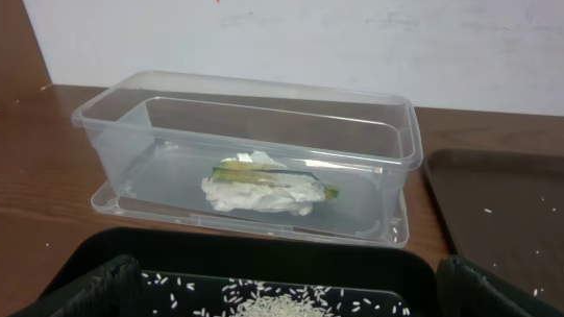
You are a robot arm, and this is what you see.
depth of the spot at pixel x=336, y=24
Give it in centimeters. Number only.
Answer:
54
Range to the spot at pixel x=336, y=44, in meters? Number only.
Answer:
0.56
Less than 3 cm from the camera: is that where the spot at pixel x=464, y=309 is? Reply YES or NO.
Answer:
NO
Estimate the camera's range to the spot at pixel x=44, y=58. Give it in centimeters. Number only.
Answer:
66
